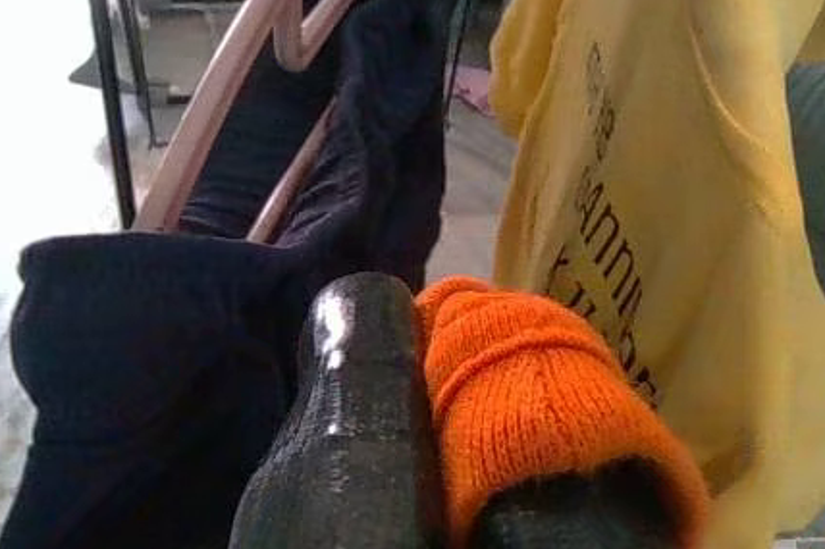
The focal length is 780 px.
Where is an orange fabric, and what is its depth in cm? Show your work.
Position in the image: (532, 399)
Edge pixels: (440, 448), (664, 426)
Span in pixels = sqrt((664 - 440)^2 + (448 - 426)^2) = 225 px
Real span: about 1.8 cm
Depth = focal length * real span / span in pixels = 780 * 1.8 / 225 = 6.2 cm
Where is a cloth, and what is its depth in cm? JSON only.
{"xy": [157, 341], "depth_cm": 15.2}
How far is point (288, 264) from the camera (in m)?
0.17
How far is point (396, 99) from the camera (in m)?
0.24
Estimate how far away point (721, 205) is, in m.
0.25
